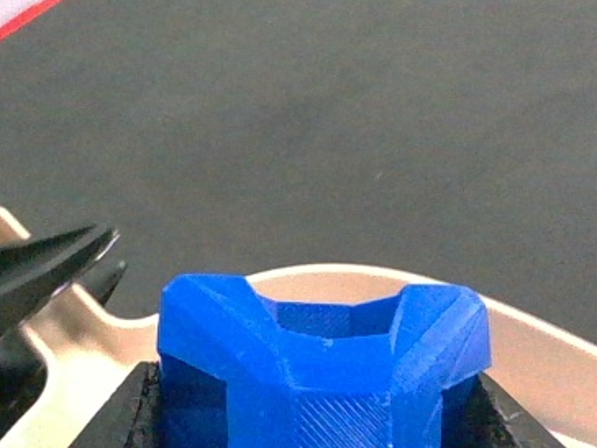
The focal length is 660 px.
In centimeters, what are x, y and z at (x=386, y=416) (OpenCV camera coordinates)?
(0.9, 2.1, 7.1)

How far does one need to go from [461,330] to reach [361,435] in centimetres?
2.3

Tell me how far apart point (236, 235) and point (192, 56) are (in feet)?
1.222

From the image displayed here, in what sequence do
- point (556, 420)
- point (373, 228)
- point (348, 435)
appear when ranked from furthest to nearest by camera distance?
1. point (373, 228)
2. point (556, 420)
3. point (348, 435)

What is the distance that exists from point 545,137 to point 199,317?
60.4 centimetres

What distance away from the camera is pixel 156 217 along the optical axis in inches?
24.59

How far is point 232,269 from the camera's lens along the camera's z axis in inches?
21.80

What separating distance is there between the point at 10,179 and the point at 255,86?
30.0cm

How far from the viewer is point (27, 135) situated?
30.62 inches

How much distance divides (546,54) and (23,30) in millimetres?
774

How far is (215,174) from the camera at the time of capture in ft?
2.172

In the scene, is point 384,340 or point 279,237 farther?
point 279,237

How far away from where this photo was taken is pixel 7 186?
0.699 meters

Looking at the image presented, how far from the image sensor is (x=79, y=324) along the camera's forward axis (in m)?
0.279

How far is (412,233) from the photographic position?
0.559 meters

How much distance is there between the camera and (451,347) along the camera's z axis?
0.272ft

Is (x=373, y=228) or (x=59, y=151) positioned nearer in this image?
(x=373, y=228)

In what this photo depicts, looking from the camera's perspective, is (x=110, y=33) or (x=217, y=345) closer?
(x=217, y=345)

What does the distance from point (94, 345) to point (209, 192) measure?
0.378m

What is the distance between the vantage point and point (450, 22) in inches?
32.50

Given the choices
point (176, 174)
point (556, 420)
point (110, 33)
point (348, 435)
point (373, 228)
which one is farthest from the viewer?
point (110, 33)

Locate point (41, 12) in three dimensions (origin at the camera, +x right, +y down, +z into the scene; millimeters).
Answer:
(-424, -351, 1067)

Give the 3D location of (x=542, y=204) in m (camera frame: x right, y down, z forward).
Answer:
(0.202, -0.016, 0.565)
